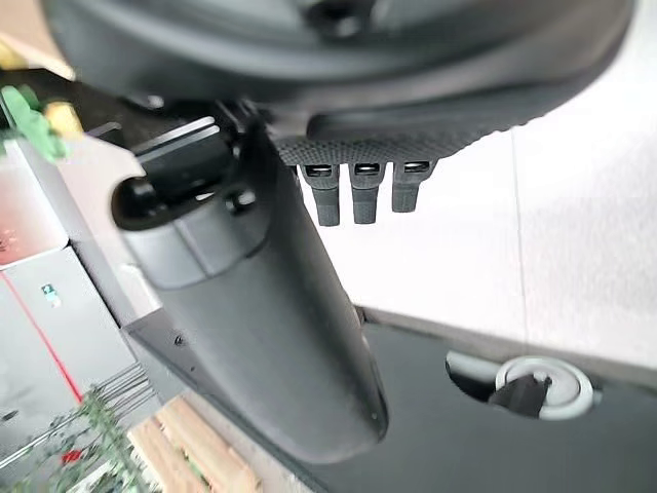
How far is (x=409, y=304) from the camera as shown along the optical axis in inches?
27.47

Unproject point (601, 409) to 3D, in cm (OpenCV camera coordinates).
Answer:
(38.4, 21.7, 43.0)

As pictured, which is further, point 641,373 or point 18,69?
point 641,373

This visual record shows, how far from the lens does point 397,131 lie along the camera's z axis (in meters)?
0.061

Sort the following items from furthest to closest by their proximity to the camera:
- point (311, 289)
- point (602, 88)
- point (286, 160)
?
point (602, 88), point (286, 160), point (311, 289)

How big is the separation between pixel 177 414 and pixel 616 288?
97.7 centimetres

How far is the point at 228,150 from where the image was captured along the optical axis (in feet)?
0.168

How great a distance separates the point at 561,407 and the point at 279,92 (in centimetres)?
58.8

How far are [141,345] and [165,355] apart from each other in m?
0.182

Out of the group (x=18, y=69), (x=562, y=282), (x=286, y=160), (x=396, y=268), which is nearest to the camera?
(x=286, y=160)

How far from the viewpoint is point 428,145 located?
76 mm

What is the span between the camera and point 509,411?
46.8 centimetres

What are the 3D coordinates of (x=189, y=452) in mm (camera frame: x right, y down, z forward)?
(-315, 454, 712)

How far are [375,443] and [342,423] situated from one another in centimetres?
1.9

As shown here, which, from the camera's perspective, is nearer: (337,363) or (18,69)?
(337,363)

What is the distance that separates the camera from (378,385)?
0.085 meters

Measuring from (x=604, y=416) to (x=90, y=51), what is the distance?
24.13 inches

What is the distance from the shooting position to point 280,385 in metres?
0.062

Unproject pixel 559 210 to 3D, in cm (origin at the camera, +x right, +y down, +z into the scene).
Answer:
(33.0, -6.3, 44.0)

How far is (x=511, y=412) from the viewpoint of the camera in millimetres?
466

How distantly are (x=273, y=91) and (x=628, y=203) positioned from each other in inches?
20.47

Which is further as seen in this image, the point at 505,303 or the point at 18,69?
the point at 505,303

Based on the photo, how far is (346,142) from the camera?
7.5 centimetres
